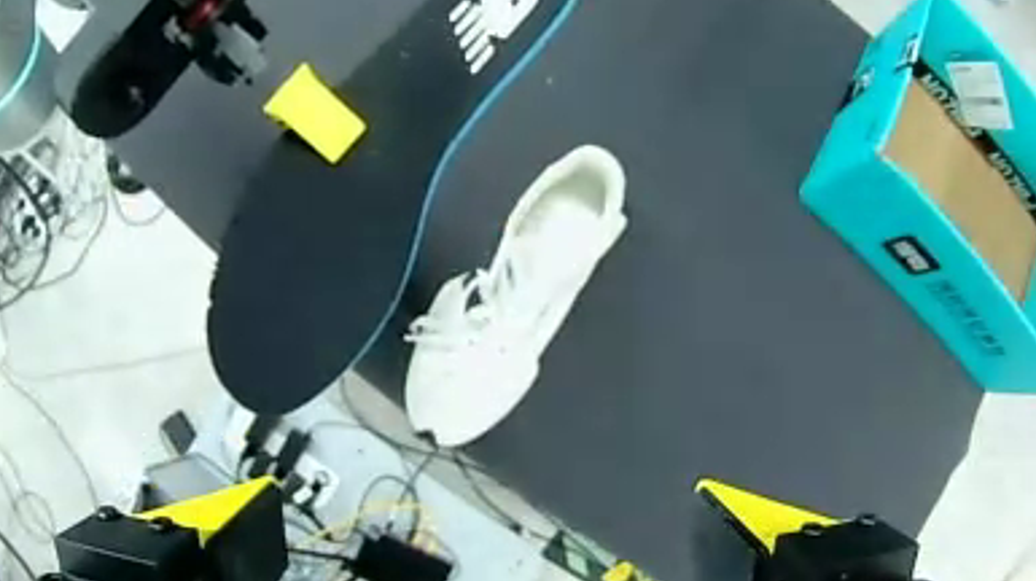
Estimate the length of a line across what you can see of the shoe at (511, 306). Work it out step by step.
Actual size ≈ 27.6 cm
Edges: (414, 426), (624, 170)
Size in pixels = √((624 - 414)² + (426 - 170)²) = 331 px
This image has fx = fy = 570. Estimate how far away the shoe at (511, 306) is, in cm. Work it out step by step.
Depth = focal length × actual size / size in pixels = 570 × 27.6 / 331 = 47.5 cm
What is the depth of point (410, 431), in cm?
118.0
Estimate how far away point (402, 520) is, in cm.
112.8
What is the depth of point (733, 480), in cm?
52.0
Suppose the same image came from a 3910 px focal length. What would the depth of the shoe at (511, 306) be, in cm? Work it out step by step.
Depth = focal length × actual size / size in pixels = 3910 × 27.6 / 331 = 326.0 cm
